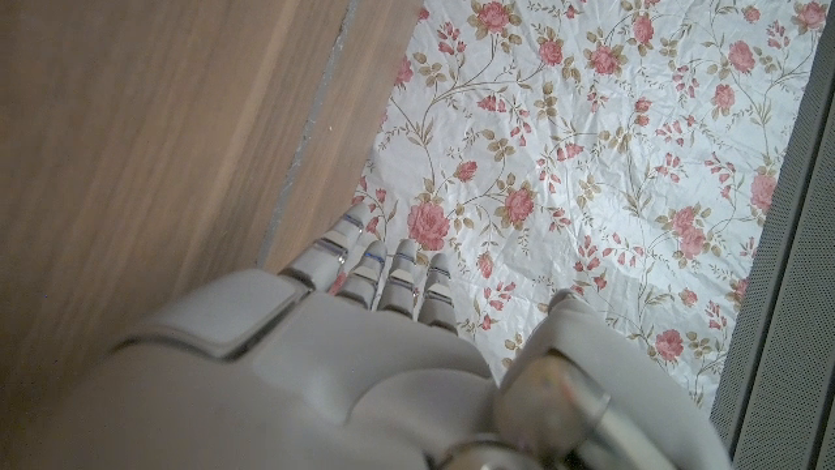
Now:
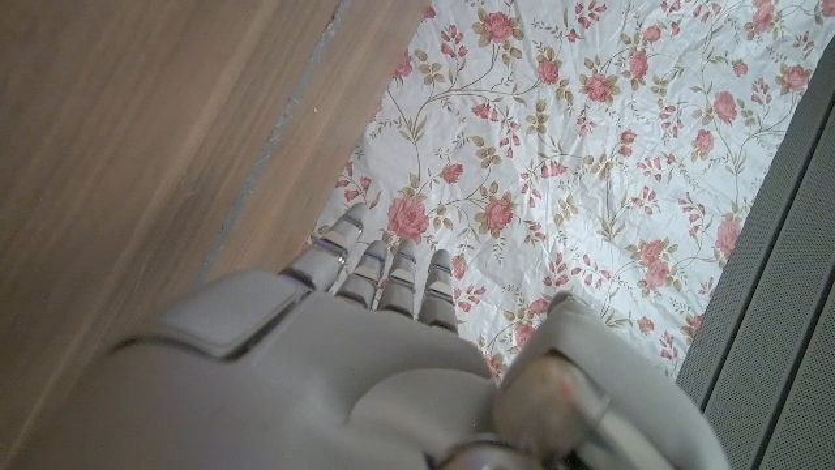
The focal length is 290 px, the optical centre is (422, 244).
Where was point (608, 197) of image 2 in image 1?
[630, 170]
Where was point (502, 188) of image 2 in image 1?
[520, 178]
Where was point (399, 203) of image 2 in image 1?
[417, 209]
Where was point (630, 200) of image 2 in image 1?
[654, 169]
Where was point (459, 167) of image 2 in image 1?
[473, 164]
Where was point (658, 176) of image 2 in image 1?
[679, 141]
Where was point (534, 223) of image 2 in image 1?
[557, 209]
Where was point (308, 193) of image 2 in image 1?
[329, 214]
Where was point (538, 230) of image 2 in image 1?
[562, 215]
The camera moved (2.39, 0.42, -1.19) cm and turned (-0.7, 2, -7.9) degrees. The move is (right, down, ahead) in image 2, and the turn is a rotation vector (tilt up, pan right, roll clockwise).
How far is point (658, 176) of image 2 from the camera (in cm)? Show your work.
Same point in image 1: (679, 141)
Lens distortion: small
Without the rotation = (679, 141) rotated by (0.7, -2, 7.9) degrees = (674, 175)
Parallax in x = 674 - 658 = 16 px
Pixels from centre = 674 - 422 = 252 px
Depth = (focal length * move right - pixels from centre * move ahead) / parallax = (290 * 2.39 - 252 * (-1.19)) / 16 = (693.1 - (-299.88)) / 16 = 992.98 / 16 = 62.1 cm
